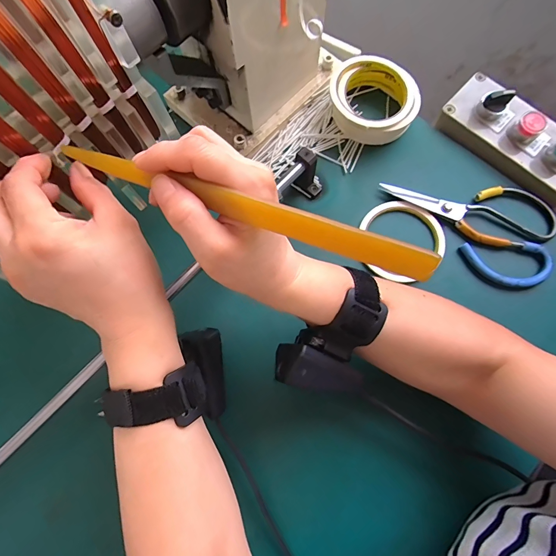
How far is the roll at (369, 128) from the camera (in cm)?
38.3
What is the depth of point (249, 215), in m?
0.17
